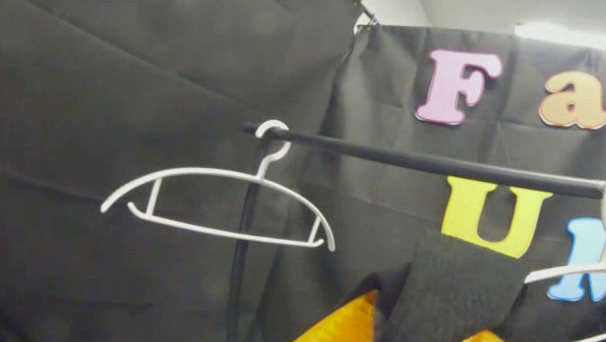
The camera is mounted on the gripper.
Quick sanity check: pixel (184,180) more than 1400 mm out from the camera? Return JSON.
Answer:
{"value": false}
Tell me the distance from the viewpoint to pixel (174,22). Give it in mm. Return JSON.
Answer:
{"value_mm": 776}
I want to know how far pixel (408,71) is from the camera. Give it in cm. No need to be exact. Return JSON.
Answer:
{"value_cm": 114}
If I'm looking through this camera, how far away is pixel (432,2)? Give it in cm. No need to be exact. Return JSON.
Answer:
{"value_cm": 242}
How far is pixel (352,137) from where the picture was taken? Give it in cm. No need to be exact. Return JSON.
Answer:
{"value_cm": 116}
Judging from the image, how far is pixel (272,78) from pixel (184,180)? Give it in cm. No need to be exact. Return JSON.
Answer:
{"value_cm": 50}
